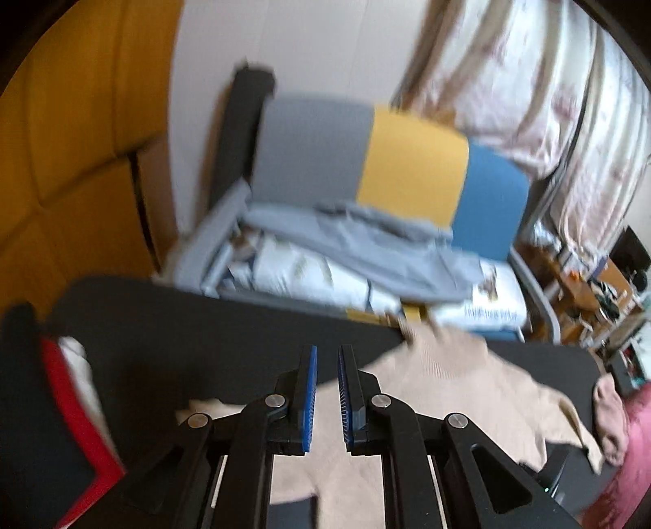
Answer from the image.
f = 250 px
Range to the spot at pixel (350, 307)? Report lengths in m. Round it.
Depth: 0.70 meters.
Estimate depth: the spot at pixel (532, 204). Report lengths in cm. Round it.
Roughly 98 centimeters.
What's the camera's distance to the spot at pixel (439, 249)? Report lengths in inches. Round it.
Looks like 33 inches.
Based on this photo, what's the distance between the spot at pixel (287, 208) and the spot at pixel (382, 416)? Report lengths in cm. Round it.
~84 centimeters
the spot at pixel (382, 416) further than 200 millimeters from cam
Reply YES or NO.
NO
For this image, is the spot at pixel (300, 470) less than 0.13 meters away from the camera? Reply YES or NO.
NO
